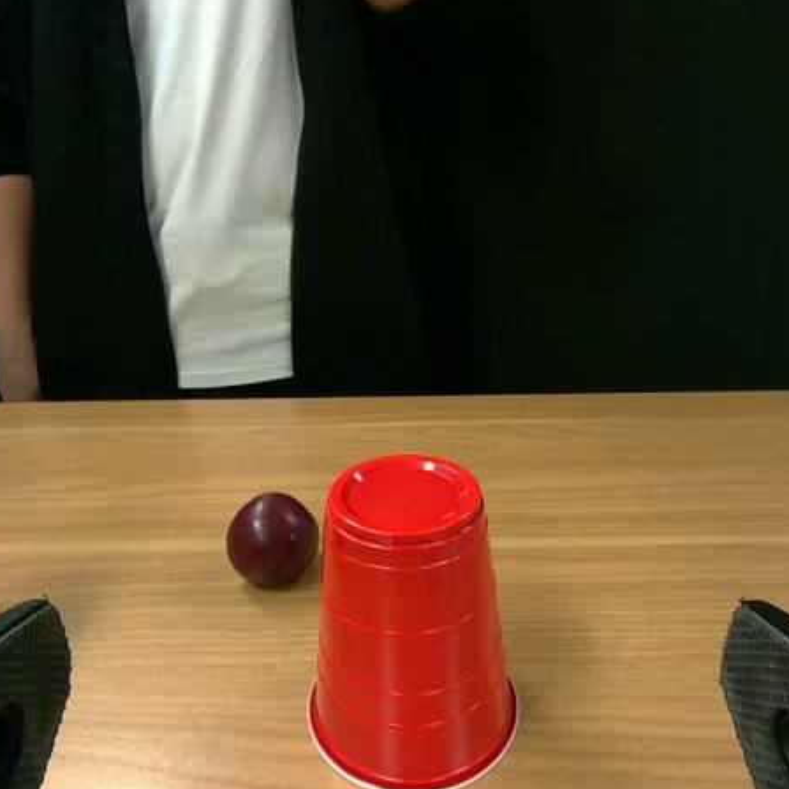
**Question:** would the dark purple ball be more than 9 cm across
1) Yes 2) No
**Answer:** 2)

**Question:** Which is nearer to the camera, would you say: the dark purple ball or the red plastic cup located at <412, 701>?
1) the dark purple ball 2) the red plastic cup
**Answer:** 2)

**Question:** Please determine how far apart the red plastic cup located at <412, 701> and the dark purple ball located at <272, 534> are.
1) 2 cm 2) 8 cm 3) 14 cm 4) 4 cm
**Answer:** 3)

